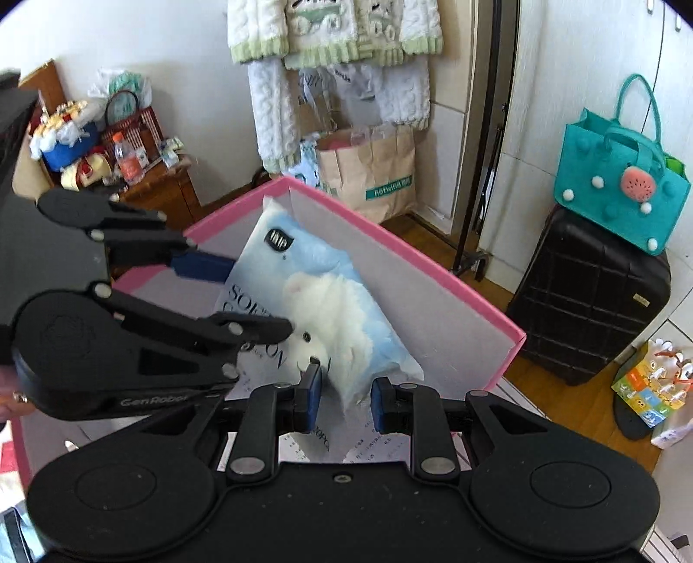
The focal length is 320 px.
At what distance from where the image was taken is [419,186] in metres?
1.199

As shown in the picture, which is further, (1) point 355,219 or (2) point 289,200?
(2) point 289,200

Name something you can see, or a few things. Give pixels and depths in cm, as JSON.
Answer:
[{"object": "box walls", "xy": [390, 277], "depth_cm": 21.1}]

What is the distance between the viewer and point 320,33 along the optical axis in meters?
0.554

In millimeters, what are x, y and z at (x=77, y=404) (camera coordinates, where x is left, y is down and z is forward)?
(77, 30, 66)

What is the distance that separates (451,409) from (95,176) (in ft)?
3.732

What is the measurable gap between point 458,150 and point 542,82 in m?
0.446

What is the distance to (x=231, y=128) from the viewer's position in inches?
46.60

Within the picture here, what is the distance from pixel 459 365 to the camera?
0.662 ft

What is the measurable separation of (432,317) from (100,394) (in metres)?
0.180

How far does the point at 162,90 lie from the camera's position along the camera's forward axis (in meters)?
0.887

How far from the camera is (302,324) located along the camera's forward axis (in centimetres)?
16.8

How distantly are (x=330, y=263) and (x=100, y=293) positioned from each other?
114mm

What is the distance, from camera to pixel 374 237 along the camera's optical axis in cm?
19.9

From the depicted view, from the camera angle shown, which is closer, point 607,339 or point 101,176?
point 607,339

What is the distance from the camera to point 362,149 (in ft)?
2.890

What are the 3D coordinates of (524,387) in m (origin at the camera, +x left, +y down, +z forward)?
(-0.548, 0.260, 0.837)
